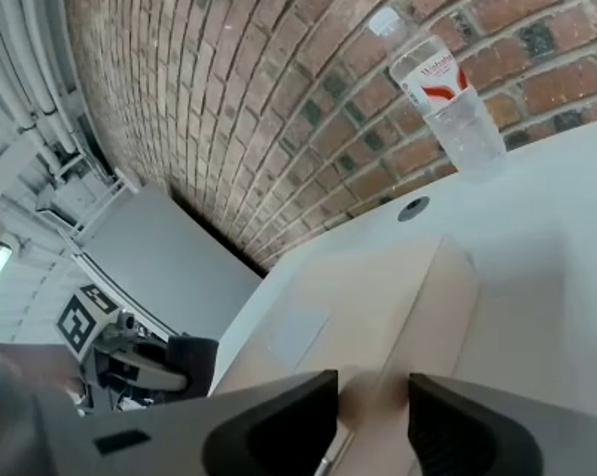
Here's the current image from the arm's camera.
Find the real distance, not the image one, between the spot at pixel (x=547, y=393) and the spot at pixel (x=361, y=153). Report lengths in mm. Answer in a sentence.

Taking depth into account, the spot at pixel (x=547, y=393) and the spot at pixel (x=361, y=153) are 437 mm apart.

Please give distance of the spot at pixel (x=423, y=203) from the spot at pixel (x=436, y=98). Report lengths in mm. Answer in a sentence.

Between the spot at pixel (x=423, y=203) and the spot at pixel (x=436, y=98), the distance is 159 mm.

What's the front-to-back distance from the spot at pixel (x=547, y=393) to the spot at pixel (x=436, y=98), relative to the camera (mm)? Answer in a sentence.

Compared with the spot at pixel (x=547, y=393), the spot at pixel (x=436, y=98) is farther from the lens by 133 mm.

